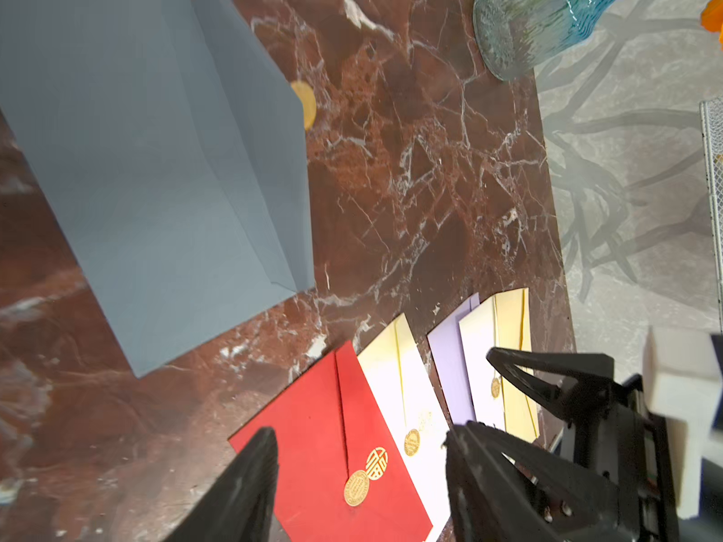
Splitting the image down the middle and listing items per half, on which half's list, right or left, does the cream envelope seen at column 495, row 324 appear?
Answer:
Right
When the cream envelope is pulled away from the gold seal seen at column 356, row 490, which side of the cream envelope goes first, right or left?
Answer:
Right
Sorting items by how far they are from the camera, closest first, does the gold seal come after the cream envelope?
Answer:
No
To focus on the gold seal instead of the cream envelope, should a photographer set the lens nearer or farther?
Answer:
Nearer
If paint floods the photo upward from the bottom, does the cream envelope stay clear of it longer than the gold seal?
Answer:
Yes
